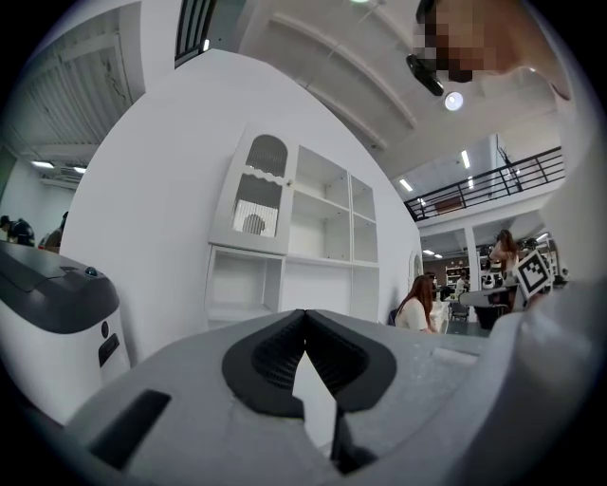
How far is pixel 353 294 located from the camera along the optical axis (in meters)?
1.038

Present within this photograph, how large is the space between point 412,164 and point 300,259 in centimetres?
586.1

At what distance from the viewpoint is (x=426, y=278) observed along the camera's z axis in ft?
3.820

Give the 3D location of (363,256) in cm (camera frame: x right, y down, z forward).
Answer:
(45.9, 12.6, 101.1)

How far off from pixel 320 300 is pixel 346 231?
0.484 meters

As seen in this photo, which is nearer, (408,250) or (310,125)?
(310,125)

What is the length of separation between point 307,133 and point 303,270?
1.181m

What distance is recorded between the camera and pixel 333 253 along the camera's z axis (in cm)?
89.2

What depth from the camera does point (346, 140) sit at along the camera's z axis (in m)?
1.465

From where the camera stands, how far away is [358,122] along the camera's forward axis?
3.906m

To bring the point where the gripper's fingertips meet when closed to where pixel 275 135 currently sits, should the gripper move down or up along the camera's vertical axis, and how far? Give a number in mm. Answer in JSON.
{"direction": "up", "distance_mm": 603}

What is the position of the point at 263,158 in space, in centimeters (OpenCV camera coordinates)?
(-17.8, -37.5, 59.1)

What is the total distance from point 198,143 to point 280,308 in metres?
1.010

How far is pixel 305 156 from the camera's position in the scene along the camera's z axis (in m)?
0.812

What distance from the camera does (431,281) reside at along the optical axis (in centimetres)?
112.9

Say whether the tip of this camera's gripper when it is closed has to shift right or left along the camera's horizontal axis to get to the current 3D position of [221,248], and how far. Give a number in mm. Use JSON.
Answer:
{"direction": "left", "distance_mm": 285}

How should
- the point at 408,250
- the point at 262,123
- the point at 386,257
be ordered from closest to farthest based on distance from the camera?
the point at 262,123 → the point at 386,257 → the point at 408,250

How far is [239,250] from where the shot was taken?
19.13 inches

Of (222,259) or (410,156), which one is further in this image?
(410,156)

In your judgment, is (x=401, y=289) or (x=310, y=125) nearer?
(x=310, y=125)

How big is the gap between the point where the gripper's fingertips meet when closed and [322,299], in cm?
88.8

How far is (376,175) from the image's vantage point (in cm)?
167.0

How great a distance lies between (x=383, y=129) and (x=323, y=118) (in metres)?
4.503

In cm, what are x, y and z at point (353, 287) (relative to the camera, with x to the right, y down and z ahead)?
(40.1, 37.1, 105.5)

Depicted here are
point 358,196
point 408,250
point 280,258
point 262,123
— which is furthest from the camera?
point 408,250

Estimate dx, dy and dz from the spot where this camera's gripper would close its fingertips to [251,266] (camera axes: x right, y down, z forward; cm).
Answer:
(-27.3, 8.6, 61.3)

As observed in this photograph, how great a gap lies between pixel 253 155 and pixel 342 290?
3.370 feet
